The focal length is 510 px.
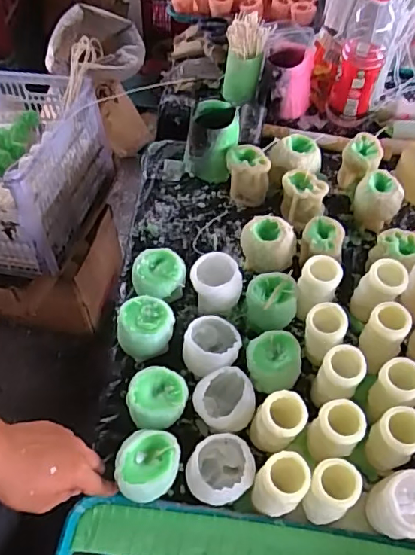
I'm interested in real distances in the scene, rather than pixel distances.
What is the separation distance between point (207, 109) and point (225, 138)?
70 millimetres

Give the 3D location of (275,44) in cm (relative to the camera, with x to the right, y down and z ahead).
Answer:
(12.9, -43.9, 96.8)

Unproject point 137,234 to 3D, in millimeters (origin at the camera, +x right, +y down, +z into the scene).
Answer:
(-111, -68, 818)

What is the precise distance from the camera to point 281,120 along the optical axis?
38.65 inches

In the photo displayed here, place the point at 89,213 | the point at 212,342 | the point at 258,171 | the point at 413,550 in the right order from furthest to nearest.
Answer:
the point at 89,213
the point at 258,171
the point at 212,342
the point at 413,550

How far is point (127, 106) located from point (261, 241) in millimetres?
1208

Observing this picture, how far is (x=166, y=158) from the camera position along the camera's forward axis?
2.988 feet

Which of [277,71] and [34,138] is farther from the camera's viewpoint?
[34,138]

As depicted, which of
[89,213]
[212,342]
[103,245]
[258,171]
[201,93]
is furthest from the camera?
[103,245]

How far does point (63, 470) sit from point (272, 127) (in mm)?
707

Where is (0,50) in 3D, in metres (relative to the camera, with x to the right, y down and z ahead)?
(-0.641, -0.702, 1.624)

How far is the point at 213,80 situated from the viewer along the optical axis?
3.371 feet

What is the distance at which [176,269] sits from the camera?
0.697 metres

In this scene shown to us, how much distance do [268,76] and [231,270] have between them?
1.449 ft

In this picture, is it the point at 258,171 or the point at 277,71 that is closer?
the point at 258,171

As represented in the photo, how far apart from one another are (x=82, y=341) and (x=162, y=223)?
0.696 meters

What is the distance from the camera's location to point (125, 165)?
177.2cm

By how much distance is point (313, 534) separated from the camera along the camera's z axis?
0.570m

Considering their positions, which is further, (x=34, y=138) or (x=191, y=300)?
(x=34, y=138)

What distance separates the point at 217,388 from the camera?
2.161ft

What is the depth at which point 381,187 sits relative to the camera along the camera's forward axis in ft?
2.643

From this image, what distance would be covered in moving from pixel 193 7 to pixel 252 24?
30.5 centimetres

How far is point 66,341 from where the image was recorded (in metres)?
1.423
